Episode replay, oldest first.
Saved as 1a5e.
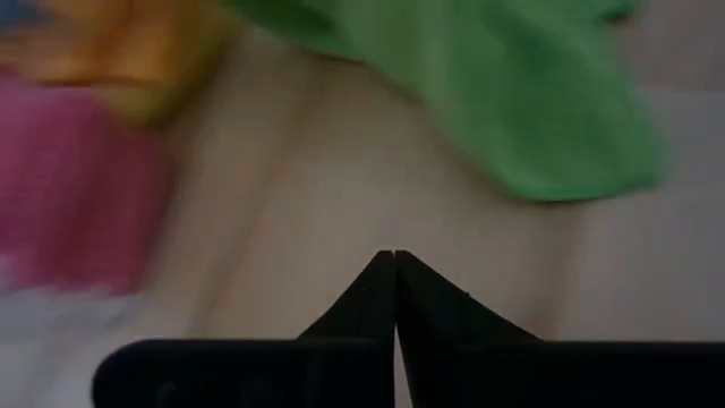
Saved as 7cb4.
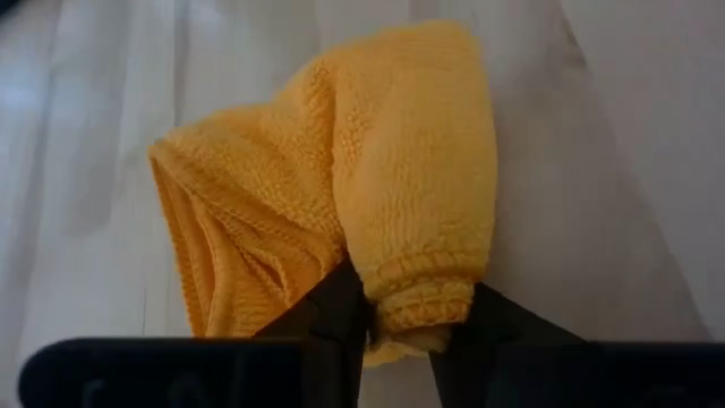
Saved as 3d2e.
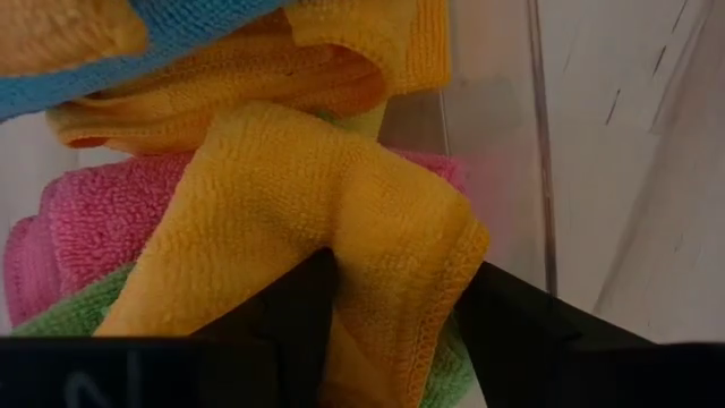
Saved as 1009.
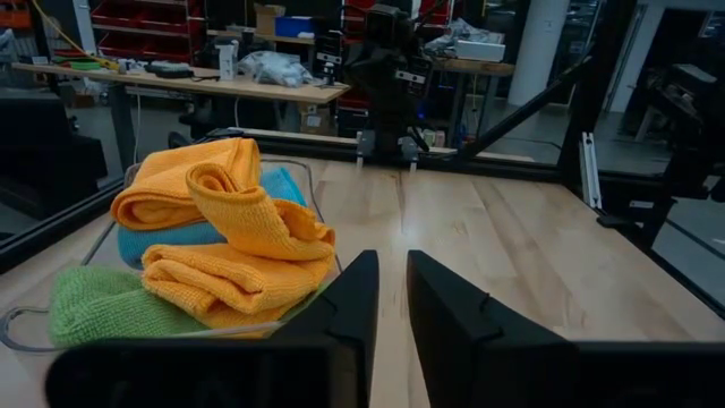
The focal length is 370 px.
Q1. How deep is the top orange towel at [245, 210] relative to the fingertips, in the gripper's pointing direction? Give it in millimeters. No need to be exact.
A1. Approximately 99 millimetres.

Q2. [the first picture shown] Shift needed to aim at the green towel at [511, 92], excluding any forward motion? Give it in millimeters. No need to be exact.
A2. 41 millimetres to the right, then 49 millimetres up.

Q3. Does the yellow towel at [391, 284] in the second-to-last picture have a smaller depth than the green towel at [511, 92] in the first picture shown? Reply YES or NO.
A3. YES.

